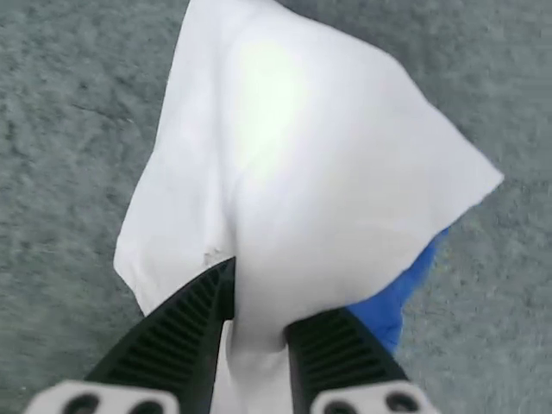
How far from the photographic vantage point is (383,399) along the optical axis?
73mm

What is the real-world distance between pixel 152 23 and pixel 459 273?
0.307 meters

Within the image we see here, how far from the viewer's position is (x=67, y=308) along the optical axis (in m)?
0.257

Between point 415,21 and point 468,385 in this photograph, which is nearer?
point 415,21

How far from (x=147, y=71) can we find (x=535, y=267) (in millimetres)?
366

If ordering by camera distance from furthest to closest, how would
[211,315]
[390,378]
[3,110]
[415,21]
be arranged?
[415,21]
[3,110]
[211,315]
[390,378]

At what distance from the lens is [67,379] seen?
262mm

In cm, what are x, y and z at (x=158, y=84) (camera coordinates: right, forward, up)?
(-8.3, 25.6, 8.1)

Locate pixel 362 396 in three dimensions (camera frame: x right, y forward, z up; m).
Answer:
(0.015, 0.074, -0.036)

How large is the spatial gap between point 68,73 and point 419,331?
32.6 centimetres

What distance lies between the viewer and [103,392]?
0.235ft

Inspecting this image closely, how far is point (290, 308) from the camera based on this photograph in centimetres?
11.9

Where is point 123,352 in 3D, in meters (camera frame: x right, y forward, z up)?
(-0.035, 0.086, -0.032)

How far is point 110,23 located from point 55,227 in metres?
0.133

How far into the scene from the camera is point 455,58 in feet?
1.020

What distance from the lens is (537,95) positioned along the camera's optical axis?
33.6 centimetres

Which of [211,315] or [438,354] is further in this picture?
[438,354]

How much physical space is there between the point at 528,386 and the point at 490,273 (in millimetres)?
128

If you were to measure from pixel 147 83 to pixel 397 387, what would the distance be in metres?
0.240

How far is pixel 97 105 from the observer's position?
0.248 m

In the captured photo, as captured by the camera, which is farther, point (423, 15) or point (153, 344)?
point (423, 15)

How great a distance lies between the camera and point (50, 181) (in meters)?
0.246

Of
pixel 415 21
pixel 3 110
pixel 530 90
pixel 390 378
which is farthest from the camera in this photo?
pixel 530 90
